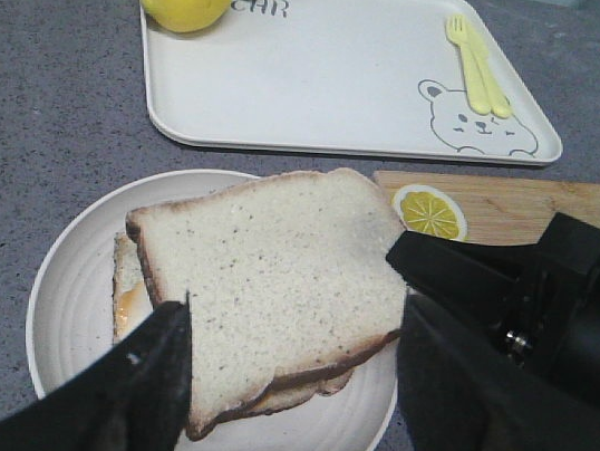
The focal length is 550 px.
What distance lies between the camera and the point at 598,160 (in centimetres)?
53.6

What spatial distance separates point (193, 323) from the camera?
0.238 meters

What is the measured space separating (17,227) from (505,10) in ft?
2.007

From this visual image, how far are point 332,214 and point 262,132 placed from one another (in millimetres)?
148

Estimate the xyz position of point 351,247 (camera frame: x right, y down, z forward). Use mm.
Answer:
(26, 11, 279)

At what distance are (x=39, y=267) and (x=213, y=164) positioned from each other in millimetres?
134

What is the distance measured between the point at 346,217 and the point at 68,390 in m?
0.218

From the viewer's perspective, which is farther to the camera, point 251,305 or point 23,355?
point 23,355

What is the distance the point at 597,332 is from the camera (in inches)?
7.94

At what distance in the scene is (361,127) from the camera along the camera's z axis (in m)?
0.452

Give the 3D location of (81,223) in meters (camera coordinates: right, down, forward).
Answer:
(-0.118, -0.001, 0.297)

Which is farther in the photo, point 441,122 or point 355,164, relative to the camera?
point 441,122

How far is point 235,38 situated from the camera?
1.550 feet

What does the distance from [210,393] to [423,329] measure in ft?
0.465

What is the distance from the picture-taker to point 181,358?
0.105 meters

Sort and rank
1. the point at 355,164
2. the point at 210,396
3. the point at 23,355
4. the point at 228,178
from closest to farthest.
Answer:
the point at 210,396 < the point at 23,355 < the point at 228,178 < the point at 355,164

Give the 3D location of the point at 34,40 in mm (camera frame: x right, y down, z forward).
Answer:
(-197, -137, 401)

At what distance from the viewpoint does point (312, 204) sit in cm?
28.7

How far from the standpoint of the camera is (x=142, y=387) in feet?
0.280

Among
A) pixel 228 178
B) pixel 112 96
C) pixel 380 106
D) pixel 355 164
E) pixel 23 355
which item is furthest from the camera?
pixel 380 106

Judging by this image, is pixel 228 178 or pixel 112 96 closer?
pixel 228 178

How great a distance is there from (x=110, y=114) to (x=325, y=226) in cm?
19.4

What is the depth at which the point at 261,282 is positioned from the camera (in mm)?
256
